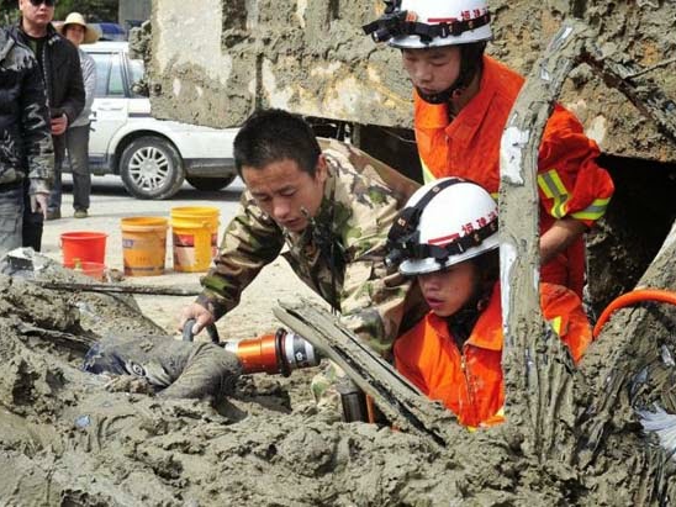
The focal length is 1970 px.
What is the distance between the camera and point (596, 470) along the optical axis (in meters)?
4.47

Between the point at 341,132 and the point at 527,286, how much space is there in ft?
22.3

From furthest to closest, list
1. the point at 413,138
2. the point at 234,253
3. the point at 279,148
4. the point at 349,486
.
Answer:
the point at 413,138 → the point at 234,253 → the point at 279,148 → the point at 349,486

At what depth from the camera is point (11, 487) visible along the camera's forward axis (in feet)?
14.6

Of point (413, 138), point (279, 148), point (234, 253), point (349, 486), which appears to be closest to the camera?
point (349, 486)

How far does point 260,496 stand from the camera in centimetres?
441

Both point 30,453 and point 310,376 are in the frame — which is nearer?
point 30,453

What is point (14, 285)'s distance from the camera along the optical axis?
711 centimetres

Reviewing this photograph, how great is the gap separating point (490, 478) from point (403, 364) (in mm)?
1892

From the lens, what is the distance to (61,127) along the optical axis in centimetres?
1512

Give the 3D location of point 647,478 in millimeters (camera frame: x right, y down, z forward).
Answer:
(720, 523, 4592)

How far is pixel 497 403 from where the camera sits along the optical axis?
18.7ft

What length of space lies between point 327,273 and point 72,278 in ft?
5.04

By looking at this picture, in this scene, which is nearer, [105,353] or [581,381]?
[581,381]

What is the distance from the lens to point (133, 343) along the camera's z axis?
22.4 ft

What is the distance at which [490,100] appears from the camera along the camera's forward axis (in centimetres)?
681

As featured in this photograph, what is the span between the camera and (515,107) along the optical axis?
503 cm

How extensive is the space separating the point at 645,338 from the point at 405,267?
48.2 inches

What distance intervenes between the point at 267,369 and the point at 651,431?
2.82 metres

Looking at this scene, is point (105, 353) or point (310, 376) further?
point (310, 376)

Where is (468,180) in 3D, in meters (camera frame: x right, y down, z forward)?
(0.41, -0.23, 6.27)

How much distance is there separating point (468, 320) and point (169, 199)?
17360mm

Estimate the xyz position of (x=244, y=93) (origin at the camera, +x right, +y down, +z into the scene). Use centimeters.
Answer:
(-54, -93, 1139)
